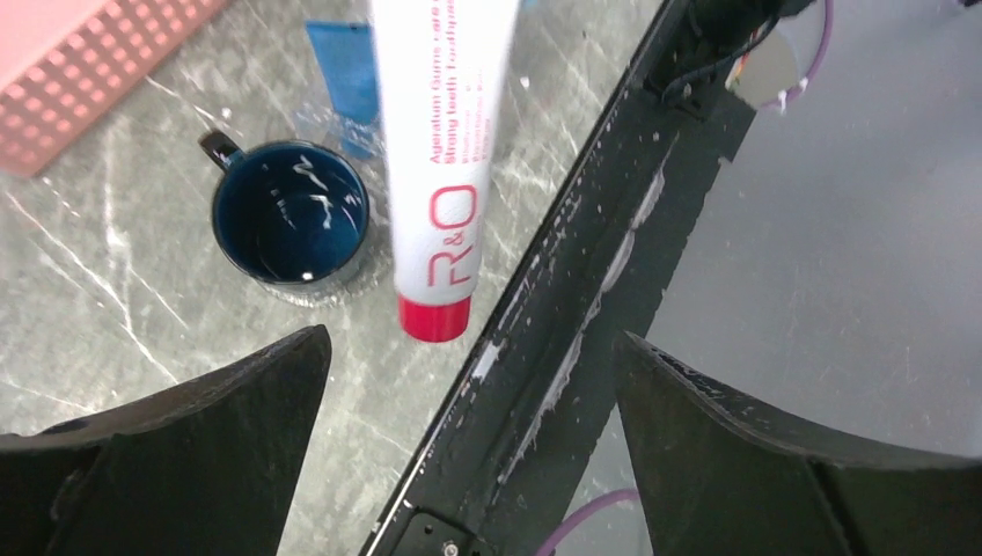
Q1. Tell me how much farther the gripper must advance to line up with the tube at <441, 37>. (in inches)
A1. 1.6 inches.

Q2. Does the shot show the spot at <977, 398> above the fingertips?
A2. No.

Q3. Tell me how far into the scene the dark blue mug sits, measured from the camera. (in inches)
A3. 14.0 inches.

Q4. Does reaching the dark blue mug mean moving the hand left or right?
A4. Left.

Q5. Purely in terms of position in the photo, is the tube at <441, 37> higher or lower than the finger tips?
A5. Higher.

